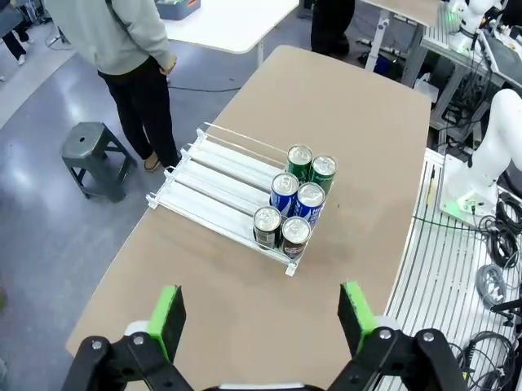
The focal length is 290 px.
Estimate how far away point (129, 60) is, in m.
0.94
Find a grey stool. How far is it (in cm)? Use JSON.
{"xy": [86, 146], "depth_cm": 136.1}
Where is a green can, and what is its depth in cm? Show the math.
Position in the image: (323, 170)
Edge pixels: (310, 169), (334, 176)
Size in pixels = sqrt((334 - 310)^2 + (176 - 169)^2) = 25 px
Actual size ≈ 4.9 cm
Depth = focal length * actual size / size in pixels = 290 * 4.9 / 25 = 56.8 cm
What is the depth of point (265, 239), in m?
0.56
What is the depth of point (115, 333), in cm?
53.6
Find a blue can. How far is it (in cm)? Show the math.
Position in the image: (285, 183)
Edge pixels: (272, 191), (296, 196)
Size in pixels = sqrt((296 - 272)^2 + (196 - 191)^2) = 25 px
Actual size ≈ 4.8 cm
Depth = focal length * actual size / size in pixels = 290 * 4.8 / 25 = 55.7 cm
